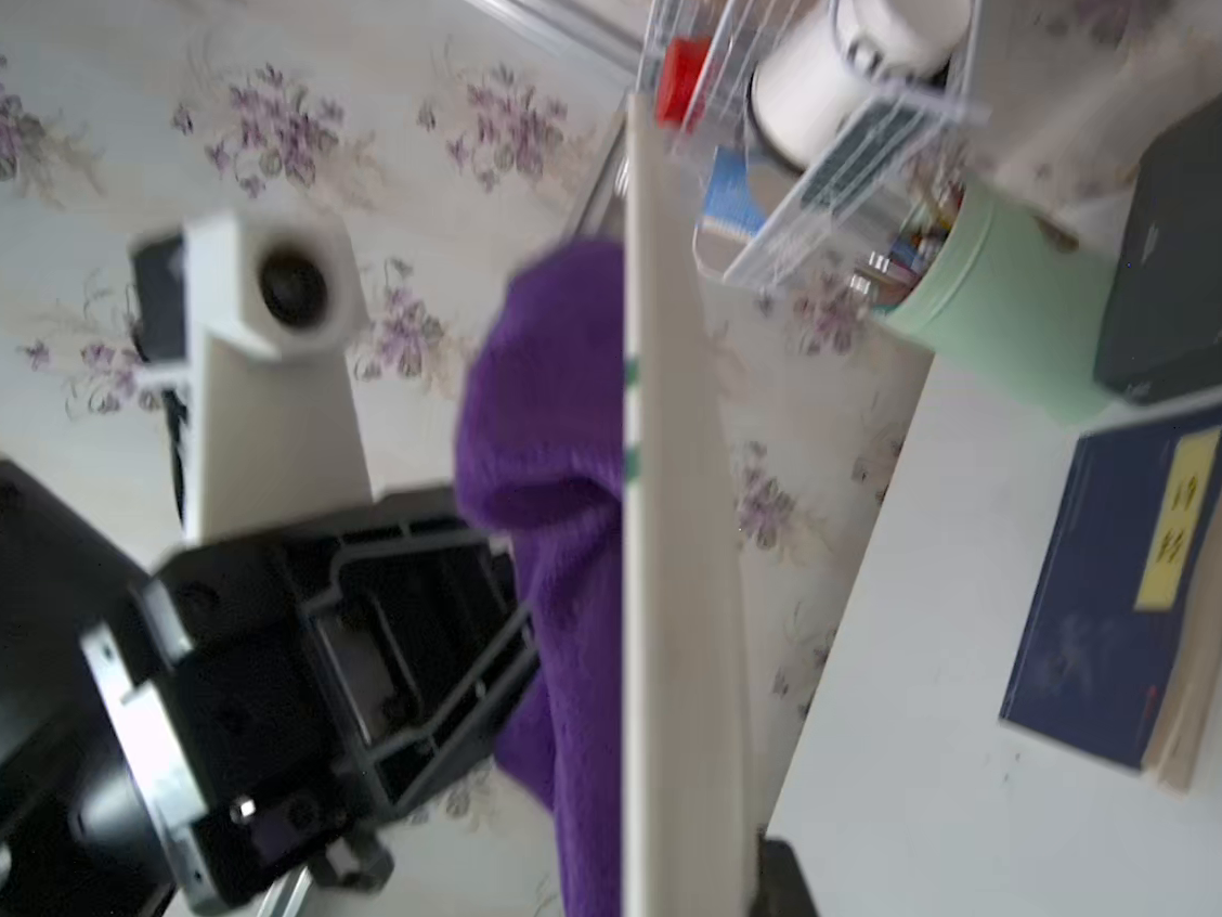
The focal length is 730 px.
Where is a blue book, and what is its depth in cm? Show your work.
Position in the image: (1113, 676)
Edge pixels: (1093, 754), (1181, 414)
Apparent size = sqrt((1181 - 1093)^2 + (754 - 414)^2) = 351 px
Physical size ≈ 18.3 cm
Depth = focal length * physical size / apparent size = 730 * 18.3 / 351 = 38.1 cm
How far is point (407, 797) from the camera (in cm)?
15.5
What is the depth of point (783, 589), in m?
0.79
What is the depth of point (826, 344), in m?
0.81
